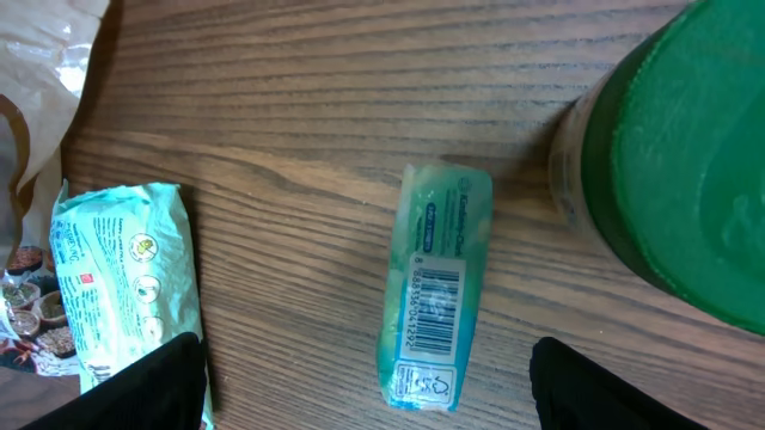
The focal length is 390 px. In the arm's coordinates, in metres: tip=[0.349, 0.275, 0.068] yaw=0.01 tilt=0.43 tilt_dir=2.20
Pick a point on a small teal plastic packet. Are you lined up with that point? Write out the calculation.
Small teal plastic packet: pixel (436, 288)
Spot straight below the gripper: (397, 323)
Error right in the image ≈ 0.011 m
Error up in the image ≈ 0.012 m
Image right, in the arm's axes = (cos(yaw), sin(yaw)) = (cos(0.01), sin(0.01)) = (1.000, 0.010)
Image up, in the arm's axes = (-sin(yaw), cos(yaw)) = (-0.010, 1.000)
Move = error right × image right + error up × image up = 0.011 × (1.000, 0.010) + 0.012 × (-0.010, 1.000) = (0.011, 0.012) m
Goal = tip + move = (0.349, 0.275) + (0.011, 0.012) = (0.360, 0.287) m
Length of the move = √(0.011² + 0.012²) = 0.016 m
Lined up (within 0.02 m)? 0.016 < 0.02, so yes
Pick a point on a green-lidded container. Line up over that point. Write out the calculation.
Green-lidded container: pixel (693, 155)
Spot straight below the gripper: (397, 323)
Error right in the image ≈ 0.058 m
Error up in the image ≈ 0.047 m
Image right, in the arm's axes = (cos(yaw), sin(yaw)) = (cos(0.01), sin(0.01)) = (1.000, 0.010)
Image up, in the arm's axes = (-sin(yaw), cos(yaw)) = (-0.010, 1.000)
Move = error right × image right + error up × image up = 0.058 × (1.000, 0.010) + 0.047 × (-0.010, 1.000) = (0.058, 0.048) m
Goal = tip + move = (0.349, 0.275) + (0.058, 0.048) = (0.407, 0.323) m
Length of the move = √(0.058² + 0.048²) = 0.075 m
Already lined up (within 0.02 m)? 0.075 ≥ 0.02, so no
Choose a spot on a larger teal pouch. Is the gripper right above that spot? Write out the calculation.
Larger teal pouch: pixel (120, 288)
Spot straight below the gripper: (397, 323)
Error right in the image ≈ -0.139 m
Error up in the image ≈ -0.008 m (as if seen from straight overhead; perspective puts the point's pixel above the landing spot)
Image right, in the arm's axes = (cos(yaw), sin(yaw)) = (cos(0.01), sin(0.01)) = (1.000, 0.010)
Image up, in the arm's axes = (-sin(yaw), cos(yaw)) = (-0.010, 1.000)
Move = error right × image right + error up × image up = -0.139 × (1.000, 0.010) + (-0.008) × (-0.010, 1.000) = (-0.139, -0.009) m
Goal = tip + move = (0.349, 0.275) + (-0.139, -0.009) = (0.210, 0.266) m
Length of the move = √((-0.139)² + (-0.009)²) = 0.139 m
Lined up (within 0.02 m)? 0.139 ≥ 0.02, so no
